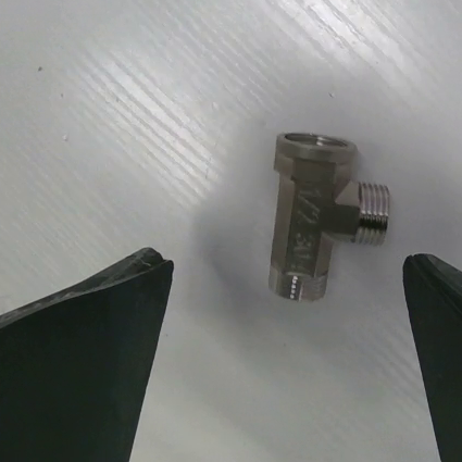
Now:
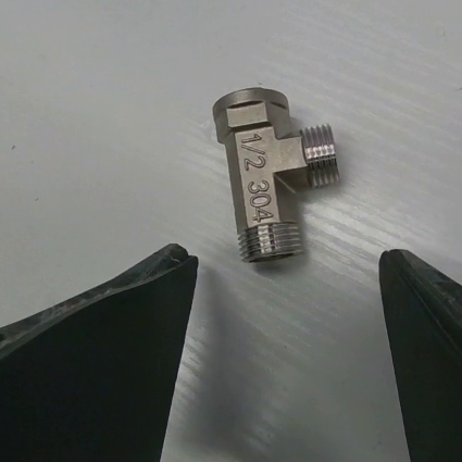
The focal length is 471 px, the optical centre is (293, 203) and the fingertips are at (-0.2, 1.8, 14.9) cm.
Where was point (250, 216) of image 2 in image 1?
[288, 266]
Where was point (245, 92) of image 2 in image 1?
[314, 150]
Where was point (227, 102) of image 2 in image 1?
[294, 152]
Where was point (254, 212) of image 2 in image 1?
[294, 263]
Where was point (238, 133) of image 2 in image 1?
[297, 184]
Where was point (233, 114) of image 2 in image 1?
[297, 166]
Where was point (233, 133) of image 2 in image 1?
[292, 182]
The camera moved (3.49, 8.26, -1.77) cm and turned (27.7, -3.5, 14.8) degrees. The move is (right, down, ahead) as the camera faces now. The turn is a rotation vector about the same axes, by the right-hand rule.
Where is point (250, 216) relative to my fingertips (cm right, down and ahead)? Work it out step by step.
In image 1: (288, 266)
Lens distortion: small
With the camera's turn undone = (288, 266) rotated by (-27.7, 3.5, -14.8) degrees = (373, 529)
Disparity in y = 529 - 216 = 313 px
Pixels from centre = 529 - 203 = 326 px
Depth = (focal length * move down - pixels from centre * move ahead) / disparity = (471 * 8.26 - 326 * (-1.77)) / 313 = (3890.46 - (-577.02)) / 313 = 4467.48 / 313 = 14.3 cm
Right of the camera = (x - centre x) * depth / focal length = (250 - 293) * 14.3 / 471 = -1.3 cm
Down from the camera = (y - centre y) * depth / focal length = (216 - 203) * 14.3 / 471 = 0.4 cm
Offset = (right, down, depth) - fingertips = (-1.3, 0.4, 14.3) - (-0.2, 1.8, 14.9) = (-1.1, -1.4, -0.6) cm
If I closed now, would that point be between the fingertips? maybe
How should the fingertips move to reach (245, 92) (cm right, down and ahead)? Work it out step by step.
In image 1: (314, 150)
Lens distortion: small
With the camera's turn undone = (314, 150) rotated by (-27.7, 3.5, -14.8) degrees = (361, 376)
Disparity in y = 376 - 92 = 284 px
Pixels from centre = 376 - 203 = 173 px
Depth = (focal length * move down - pixels from centre * move ahead) / disparity = (471 * 8.26 - 173 * (-1.77)) / 284 = (3890.46 - (-306.21)) / 284 = 4196.67 / 284 = 14.8 cm
Right of the camera = (x - centre x) * depth / focal length = (245 - 293) * 14.8 / 471 = -1.5 cm
Down from the camera = (y - centre y) * depth / focal length = (92 - 203) * 14.8 / 471 = -3.5 cm
Offset = (right, down, depth) - fingertips = (-1.5, -3.5, 14.8) - (-0.2, 1.8, 14.9) = (-1.3, -5.3, -0.1) cm
If I closed now, would that point be between the fingertips? no
